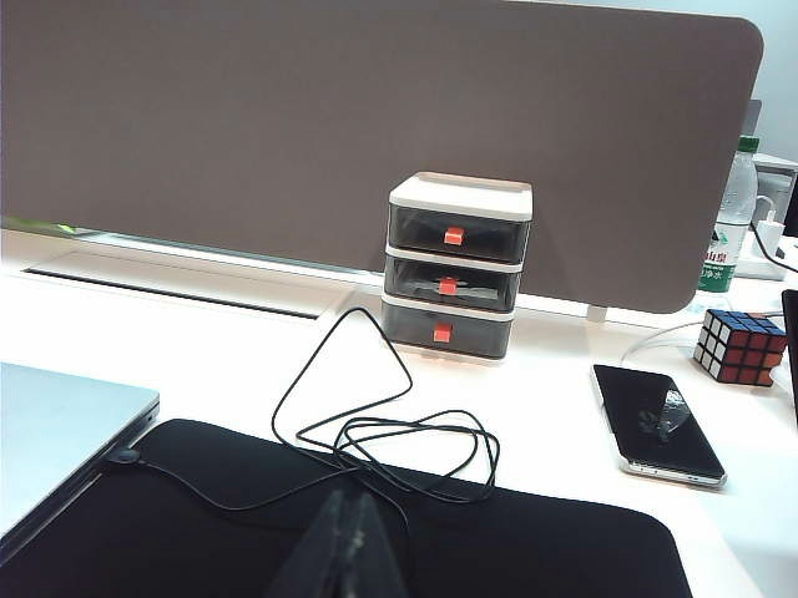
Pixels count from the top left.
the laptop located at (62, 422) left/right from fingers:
23.1 centimetres left
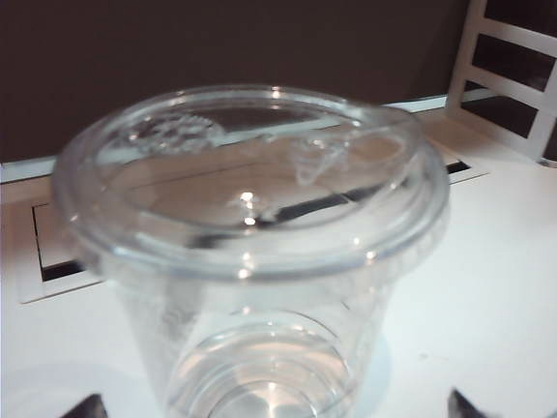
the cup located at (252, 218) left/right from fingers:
4.3 centimetres left
